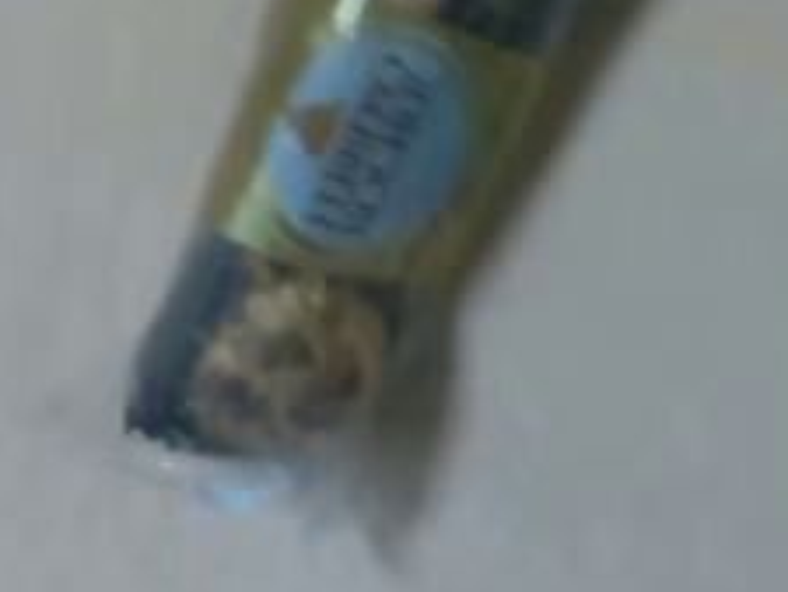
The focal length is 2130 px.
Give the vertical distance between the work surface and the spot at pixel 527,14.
It's 2.0 centimeters up.
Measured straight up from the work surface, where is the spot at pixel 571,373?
It's 0.0 centimeters up.
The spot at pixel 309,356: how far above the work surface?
Its height is 2.7 centimeters.
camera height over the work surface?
The camera is at 33.6 centimeters.
